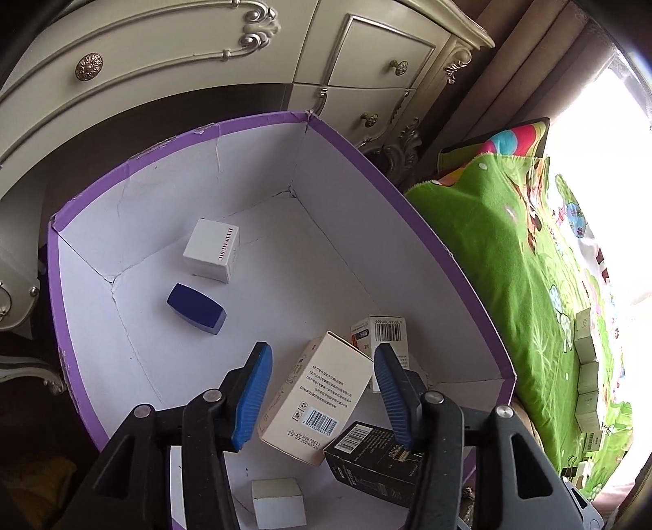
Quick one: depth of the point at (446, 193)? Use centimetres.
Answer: 19.7 centimetres
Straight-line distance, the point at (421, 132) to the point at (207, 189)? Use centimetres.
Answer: 50.1 centimetres
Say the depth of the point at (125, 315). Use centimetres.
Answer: 18.7 centimetres
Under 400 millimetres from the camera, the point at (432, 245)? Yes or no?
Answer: yes
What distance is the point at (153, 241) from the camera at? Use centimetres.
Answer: 20.6 centimetres
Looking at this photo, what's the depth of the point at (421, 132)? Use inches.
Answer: 18.6 inches
